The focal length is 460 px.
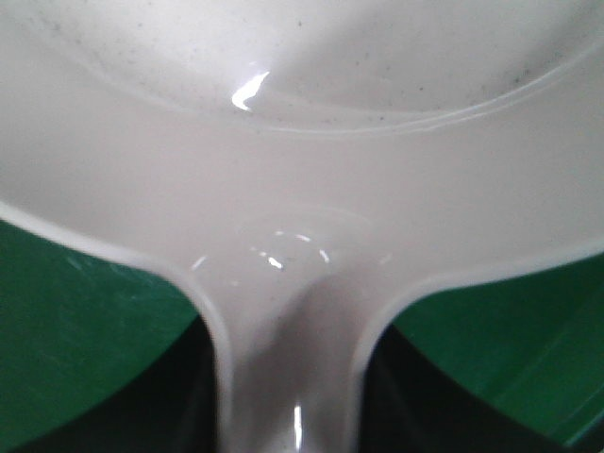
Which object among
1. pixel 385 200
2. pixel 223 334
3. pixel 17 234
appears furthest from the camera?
pixel 17 234

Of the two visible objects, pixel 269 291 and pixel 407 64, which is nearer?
pixel 269 291

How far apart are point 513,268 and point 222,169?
99 millimetres

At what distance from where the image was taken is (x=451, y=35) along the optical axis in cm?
12.7

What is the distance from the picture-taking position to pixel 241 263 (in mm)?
108

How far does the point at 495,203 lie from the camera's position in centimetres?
10.8

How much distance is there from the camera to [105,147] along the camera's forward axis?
0.111 m

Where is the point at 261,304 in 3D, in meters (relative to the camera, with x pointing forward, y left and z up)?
(0.100, 0.006, -0.021)

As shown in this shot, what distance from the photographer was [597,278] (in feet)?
0.503

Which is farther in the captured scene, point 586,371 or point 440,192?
point 586,371

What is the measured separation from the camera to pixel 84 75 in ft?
0.389

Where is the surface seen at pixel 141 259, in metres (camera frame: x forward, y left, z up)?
(0.126, 0.040, -0.014)

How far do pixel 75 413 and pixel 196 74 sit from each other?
0.158 metres

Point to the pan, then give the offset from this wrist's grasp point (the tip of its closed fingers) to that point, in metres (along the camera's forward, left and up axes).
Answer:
(302, 142), offset (0.008, -0.003, 0.047)

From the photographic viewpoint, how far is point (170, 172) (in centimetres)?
11.3

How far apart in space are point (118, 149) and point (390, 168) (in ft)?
0.221

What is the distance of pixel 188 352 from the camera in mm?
86
